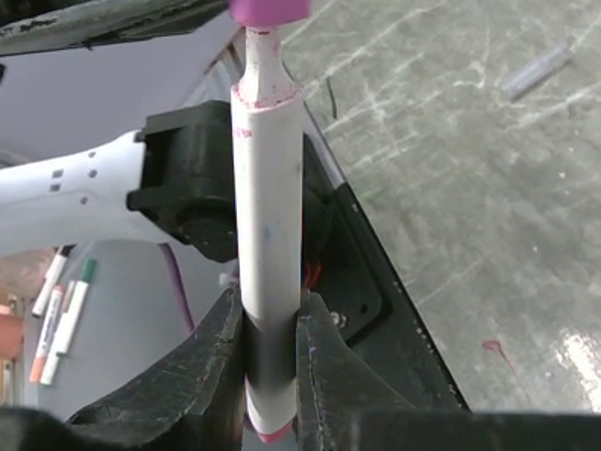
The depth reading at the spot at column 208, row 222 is 353 mm.
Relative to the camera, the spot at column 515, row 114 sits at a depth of 370 mm.
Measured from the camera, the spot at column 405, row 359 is 368 mm away.
